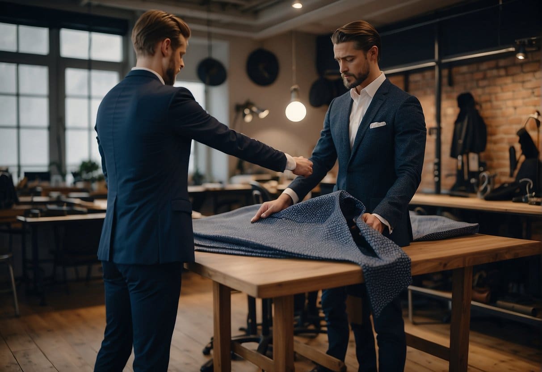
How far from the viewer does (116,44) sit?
6.89 metres

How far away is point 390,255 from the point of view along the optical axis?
156cm

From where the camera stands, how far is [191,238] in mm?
1684

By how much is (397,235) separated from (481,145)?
439cm

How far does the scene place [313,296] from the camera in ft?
12.3

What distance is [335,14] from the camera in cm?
654

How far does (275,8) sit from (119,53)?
2216 mm

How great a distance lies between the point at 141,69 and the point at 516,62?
5.26 m

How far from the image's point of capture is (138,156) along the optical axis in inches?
63.8

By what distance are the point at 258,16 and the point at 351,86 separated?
211 inches

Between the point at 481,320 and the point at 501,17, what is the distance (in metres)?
3.13

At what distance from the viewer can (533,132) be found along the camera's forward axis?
5.49m

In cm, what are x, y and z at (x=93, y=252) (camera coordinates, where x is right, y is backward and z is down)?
(-160, -451, 60)

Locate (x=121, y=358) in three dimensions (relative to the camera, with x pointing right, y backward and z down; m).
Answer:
(-0.55, -1.86, 0.64)

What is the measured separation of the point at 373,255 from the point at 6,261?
324 centimetres

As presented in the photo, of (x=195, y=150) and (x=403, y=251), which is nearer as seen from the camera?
(x=403, y=251)

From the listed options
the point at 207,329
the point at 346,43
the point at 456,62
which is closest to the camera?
the point at 346,43

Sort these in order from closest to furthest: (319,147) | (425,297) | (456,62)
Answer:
(319,147) < (425,297) < (456,62)

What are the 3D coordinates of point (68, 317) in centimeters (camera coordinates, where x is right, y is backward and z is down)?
(-158, -391, 103)

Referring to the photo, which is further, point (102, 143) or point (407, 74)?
point (407, 74)

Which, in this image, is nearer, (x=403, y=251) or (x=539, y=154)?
(x=403, y=251)

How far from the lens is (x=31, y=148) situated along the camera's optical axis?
6344mm

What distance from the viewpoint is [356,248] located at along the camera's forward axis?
1604mm
